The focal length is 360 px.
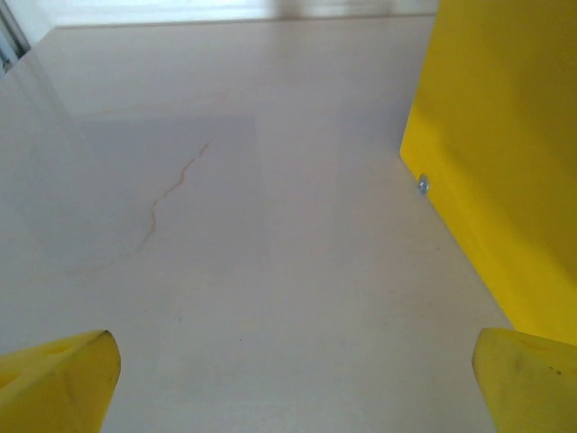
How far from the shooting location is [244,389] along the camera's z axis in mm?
143

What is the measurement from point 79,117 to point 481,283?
0.988 ft

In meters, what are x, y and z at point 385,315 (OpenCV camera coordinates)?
(0.044, 0.046, 0.163)

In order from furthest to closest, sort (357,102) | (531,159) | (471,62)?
(357,102) → (471,62) → (531,159)

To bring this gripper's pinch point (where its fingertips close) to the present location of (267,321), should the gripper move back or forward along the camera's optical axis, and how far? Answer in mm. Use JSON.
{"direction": "forward", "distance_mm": 69}

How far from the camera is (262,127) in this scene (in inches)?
10.28

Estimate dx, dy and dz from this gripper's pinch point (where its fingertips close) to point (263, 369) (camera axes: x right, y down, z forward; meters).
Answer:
(-0.012, 0.030, 0.055)

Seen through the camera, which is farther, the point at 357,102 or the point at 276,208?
the point at 357,102

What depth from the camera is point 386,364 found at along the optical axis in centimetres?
14.9

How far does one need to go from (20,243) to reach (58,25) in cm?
32.8

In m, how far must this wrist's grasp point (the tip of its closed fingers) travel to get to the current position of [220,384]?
0.069

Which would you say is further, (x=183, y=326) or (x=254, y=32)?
(x=254, y=32)

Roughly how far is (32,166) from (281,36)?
0.261 m

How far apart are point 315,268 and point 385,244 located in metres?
0.041

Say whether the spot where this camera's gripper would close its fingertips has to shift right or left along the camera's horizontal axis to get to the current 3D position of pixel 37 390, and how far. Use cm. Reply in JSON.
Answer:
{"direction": "left", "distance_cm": 4.9}

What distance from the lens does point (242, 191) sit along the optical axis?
0.715ft

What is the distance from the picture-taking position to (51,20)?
395 millimetres

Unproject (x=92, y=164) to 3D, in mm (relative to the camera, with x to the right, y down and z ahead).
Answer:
(-133, -35, 239)

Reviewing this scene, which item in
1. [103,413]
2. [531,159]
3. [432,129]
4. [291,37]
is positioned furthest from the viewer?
[291,37]

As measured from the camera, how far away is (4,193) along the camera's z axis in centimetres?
22.2

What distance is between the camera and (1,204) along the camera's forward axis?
0.216m

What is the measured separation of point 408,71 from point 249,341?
271 mm

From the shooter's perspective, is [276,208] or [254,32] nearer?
[276,208]

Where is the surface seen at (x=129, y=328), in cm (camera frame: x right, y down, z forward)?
(-7.3, 5.2, 16.2)

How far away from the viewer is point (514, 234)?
147 mm

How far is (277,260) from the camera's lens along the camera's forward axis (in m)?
0.184

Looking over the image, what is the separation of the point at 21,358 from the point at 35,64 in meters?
0.370
